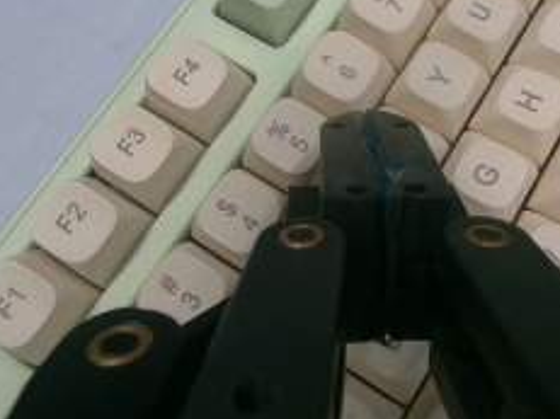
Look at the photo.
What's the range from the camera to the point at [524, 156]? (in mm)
Estimated at 103 mm.

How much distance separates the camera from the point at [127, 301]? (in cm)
10.9 cm or so.

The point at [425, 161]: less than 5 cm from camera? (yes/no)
no

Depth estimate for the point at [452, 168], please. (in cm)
Maybe 10.4 cm.

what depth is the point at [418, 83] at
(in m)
I'd estimate 0.108 m.

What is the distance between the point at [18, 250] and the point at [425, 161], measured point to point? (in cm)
Best guess: 8.4 cm.

